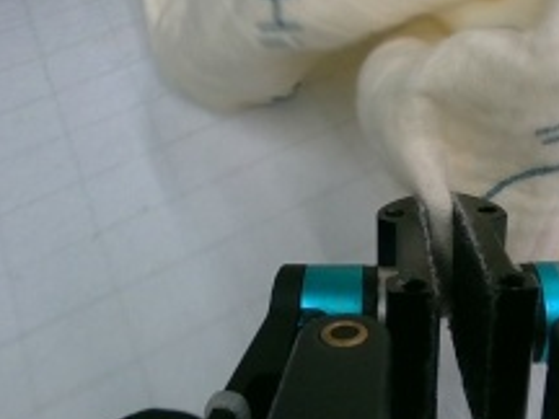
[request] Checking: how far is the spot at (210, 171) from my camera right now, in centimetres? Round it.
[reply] 16 cm
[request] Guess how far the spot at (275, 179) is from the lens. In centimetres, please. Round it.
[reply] 16 cm
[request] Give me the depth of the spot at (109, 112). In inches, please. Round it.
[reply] 7 in
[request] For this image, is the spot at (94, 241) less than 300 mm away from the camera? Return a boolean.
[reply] True
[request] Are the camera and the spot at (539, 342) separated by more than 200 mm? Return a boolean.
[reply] False
